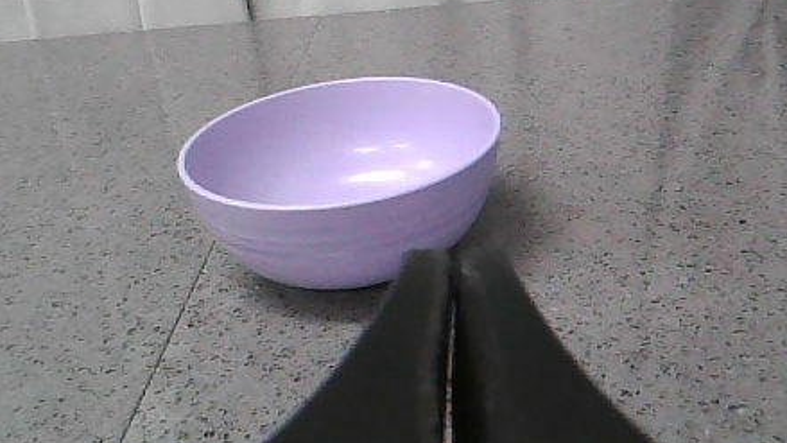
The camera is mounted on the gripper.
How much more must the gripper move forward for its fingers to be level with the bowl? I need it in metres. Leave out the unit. 0.278
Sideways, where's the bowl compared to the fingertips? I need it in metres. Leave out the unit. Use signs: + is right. -0.054
